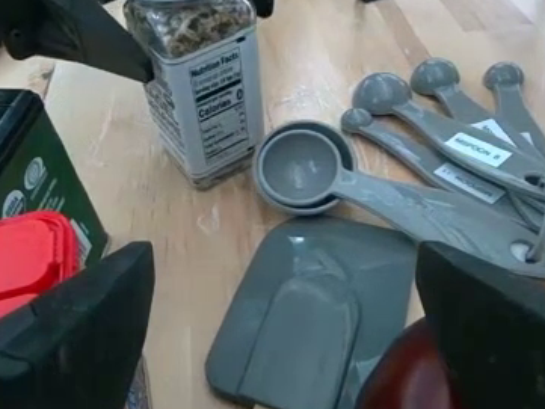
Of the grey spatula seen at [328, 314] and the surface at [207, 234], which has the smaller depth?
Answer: Going with the grey spatula seen at [328, 314].
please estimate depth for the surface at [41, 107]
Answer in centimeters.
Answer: Approximately 16 centimeters.
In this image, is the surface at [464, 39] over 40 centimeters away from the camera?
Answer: nope
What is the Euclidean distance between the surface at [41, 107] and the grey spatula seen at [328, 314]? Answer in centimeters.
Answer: Roughly 12 centimeters in a straight line.
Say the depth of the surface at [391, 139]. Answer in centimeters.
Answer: 24 centimeters, roughly.
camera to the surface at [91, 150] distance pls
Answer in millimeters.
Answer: I'd say 257 millimeters.
